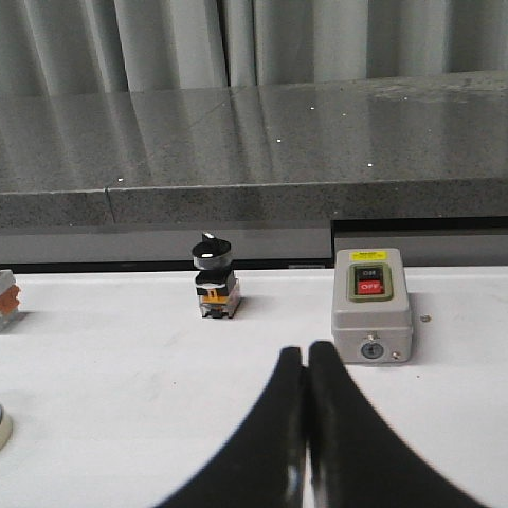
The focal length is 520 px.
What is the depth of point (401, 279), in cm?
41.0
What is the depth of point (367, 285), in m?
0.401
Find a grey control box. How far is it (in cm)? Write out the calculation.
Location: (373, 332)
Endpoints: (332, 305), (409, 305)
Span in pixels = 409 - 332 = 77 px
Real span: about 5.6 cm
Depth = focal length * real span / span in pixels = 520 * 5.6 / 77 = 37.8 cm
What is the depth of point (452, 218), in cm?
51.2
